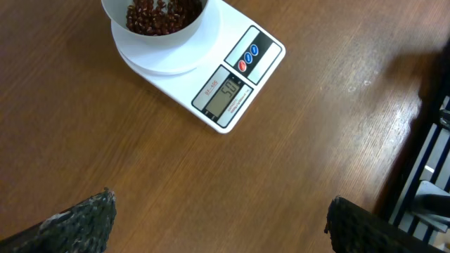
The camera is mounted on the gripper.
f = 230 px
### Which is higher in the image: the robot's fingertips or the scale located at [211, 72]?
The scale located at [211, 72].

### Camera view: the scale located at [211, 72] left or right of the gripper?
Left.

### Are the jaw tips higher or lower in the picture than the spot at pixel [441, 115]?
Lower.

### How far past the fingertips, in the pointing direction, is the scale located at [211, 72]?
23.0cm.

